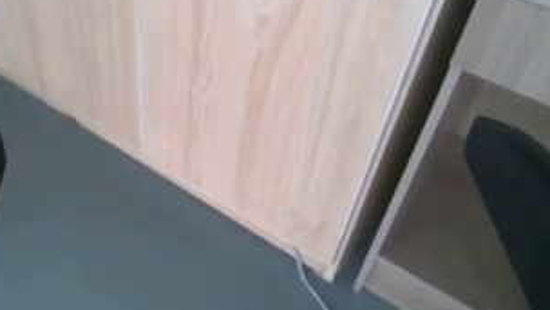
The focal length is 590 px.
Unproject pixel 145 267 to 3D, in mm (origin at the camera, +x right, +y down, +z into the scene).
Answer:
(-220, 190, 992)

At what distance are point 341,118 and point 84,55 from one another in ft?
1.51

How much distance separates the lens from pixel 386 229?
0.91 meters

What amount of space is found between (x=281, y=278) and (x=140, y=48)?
0.45 metres

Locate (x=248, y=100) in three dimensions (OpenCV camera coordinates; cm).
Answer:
(-4.0, -7.5, 84.4)

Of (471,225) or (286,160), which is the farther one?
(471,225)

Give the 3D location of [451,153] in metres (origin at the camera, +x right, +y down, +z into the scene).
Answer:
(0.304, -0.002, 1.126)

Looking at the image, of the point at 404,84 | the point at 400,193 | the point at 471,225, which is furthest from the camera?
the point at 471,225

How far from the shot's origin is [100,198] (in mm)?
1058

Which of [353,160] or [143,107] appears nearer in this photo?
[353,160]

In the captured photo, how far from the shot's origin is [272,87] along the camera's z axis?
810 millimetres

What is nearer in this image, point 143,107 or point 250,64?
point 250,64

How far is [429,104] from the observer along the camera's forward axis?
0.82 m

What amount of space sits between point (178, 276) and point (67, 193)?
0.857 ft

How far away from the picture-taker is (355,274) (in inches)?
41.06

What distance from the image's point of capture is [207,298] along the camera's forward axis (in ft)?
3.21

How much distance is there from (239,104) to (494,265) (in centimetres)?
47.3

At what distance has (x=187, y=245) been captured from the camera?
1.03 metres

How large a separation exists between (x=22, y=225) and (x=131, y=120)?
26.6cm

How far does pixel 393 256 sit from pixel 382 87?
0.34 m

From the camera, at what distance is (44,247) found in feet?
3.21

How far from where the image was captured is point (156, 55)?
2.899ft

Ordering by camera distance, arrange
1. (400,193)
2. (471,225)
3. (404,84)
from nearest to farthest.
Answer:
(404,84), (400,193), (471,225)
